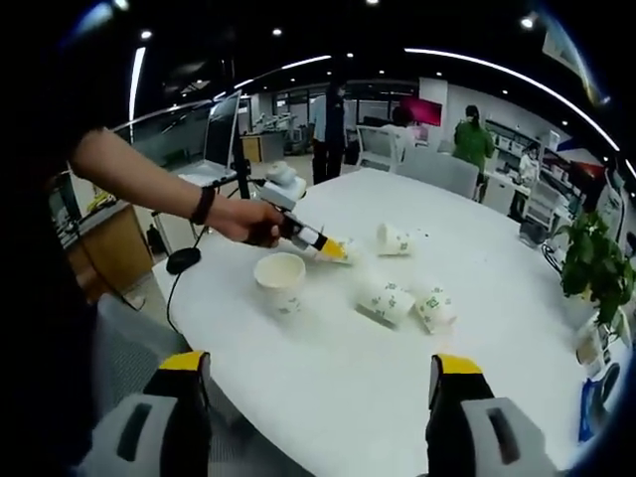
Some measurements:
Camera-to-black mouse range, in cm? -> 43.6
From this photo, how wide is the white paper cup @ (279, 272), in cm? -> 5.8
How long is the white paper cup @ (279, 272), measured along its longest visible side, in cm? -> 9.9
How far do you reckon the white paper cup @ (279, 272) is from the black mouse @ (184, 257), in cm? -> 30.9
